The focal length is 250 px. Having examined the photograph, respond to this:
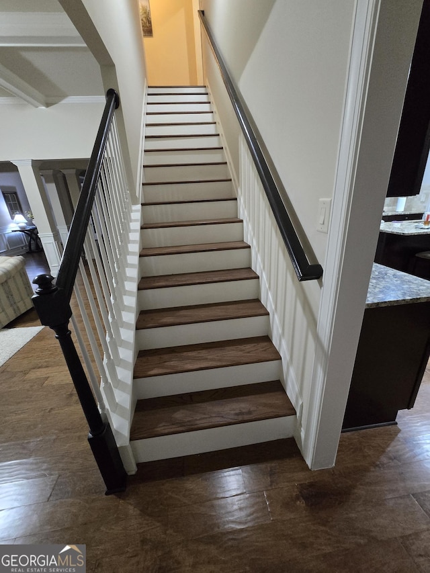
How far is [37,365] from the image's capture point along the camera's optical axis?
2.12m

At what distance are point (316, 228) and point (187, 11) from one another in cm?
606

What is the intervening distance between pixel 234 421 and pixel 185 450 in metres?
0.30

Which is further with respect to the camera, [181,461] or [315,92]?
[181,461]

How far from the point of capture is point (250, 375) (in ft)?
5.01

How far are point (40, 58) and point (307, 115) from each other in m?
3.20

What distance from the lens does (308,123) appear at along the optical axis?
103 cm

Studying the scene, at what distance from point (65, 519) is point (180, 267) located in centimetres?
149

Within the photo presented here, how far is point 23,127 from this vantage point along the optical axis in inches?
146

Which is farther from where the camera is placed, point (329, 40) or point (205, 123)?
point (205, 123)

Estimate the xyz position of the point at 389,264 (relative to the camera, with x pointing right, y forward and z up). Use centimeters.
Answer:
(206, 297, 26)

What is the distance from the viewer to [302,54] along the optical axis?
102 centimetres

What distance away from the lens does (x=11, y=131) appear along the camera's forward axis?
3.70 m

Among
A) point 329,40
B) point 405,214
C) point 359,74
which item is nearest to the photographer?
point 359,74

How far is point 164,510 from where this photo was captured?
112 cm

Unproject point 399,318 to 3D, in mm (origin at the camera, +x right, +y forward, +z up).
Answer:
(878, 1199, -150)

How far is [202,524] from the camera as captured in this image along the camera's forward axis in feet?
3.51

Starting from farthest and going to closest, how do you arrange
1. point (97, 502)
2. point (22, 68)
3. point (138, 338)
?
point (22, 68)
point (138, 338)
point (97, 502)

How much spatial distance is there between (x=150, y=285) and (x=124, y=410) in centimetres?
80

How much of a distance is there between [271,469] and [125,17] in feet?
12.4

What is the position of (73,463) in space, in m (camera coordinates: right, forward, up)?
(-0.75, 1.33, -0.94)

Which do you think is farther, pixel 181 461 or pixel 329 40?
pixel 181 461

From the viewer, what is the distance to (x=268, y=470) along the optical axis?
1.26 metres
